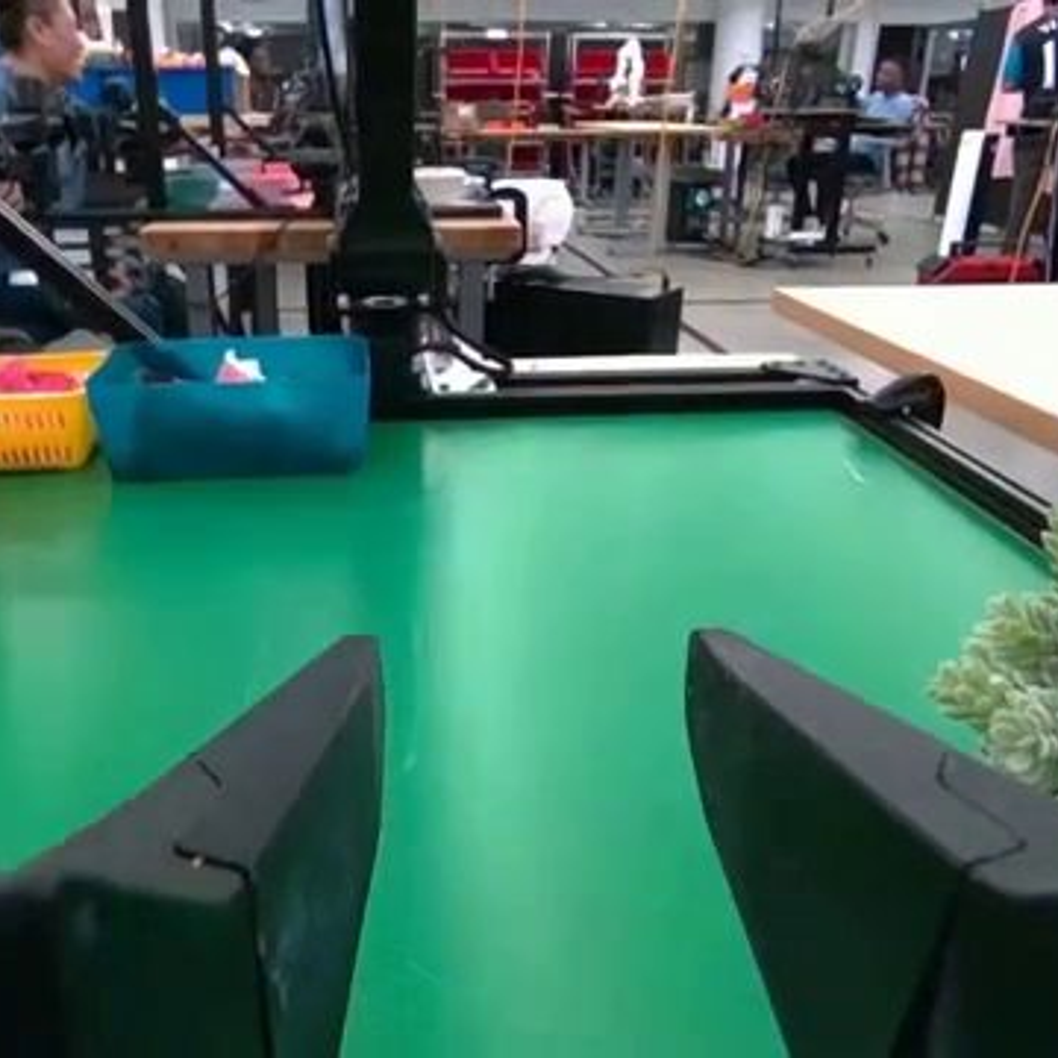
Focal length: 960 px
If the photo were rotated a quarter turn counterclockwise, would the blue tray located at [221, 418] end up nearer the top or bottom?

bottom

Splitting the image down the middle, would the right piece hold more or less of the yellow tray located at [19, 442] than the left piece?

less

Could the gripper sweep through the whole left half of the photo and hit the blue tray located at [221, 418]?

yes

